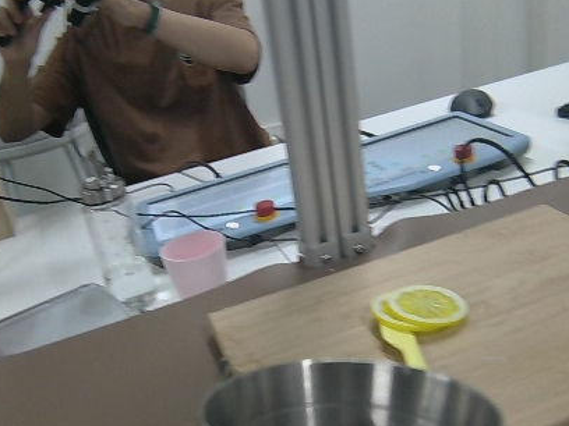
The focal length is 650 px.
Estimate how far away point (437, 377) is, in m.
0.249
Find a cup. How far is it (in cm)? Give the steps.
Position in the image: (194, 258)
Endpoints: (169, 272), (225, 250)
Apparent size = √((225 − 169)² + (272 − 250)²) = 60 px
Real size ≈ 6.8 cm
Depth = focal length × real size ÷ apparent size = 650 × 6.8 ÷ 60 = 73.7 cm
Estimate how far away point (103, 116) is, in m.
1.501
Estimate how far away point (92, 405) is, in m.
0.485
